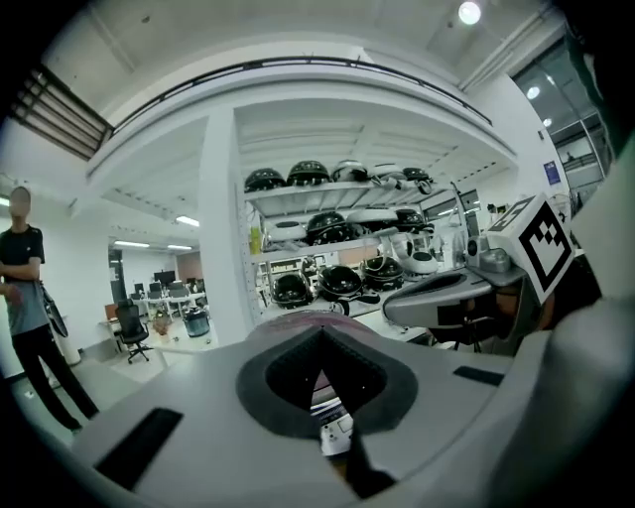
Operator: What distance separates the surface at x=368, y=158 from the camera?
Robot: It's roughly 2.25 metres from the lens.
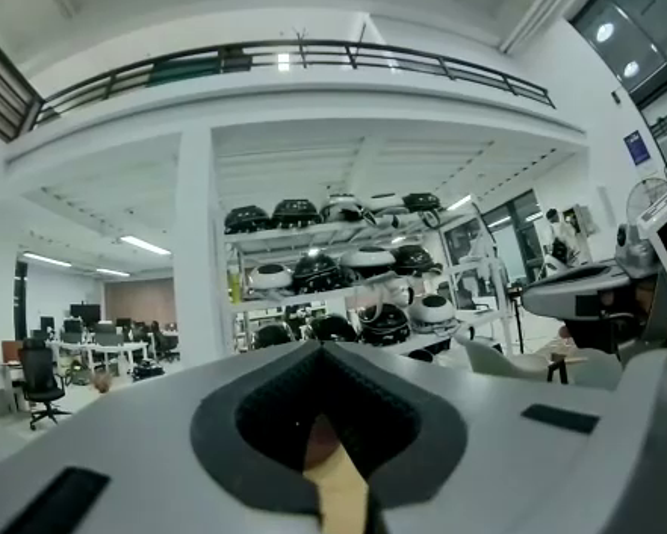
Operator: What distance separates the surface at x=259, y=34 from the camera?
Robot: It's roughly 2.33 metres from the lens.
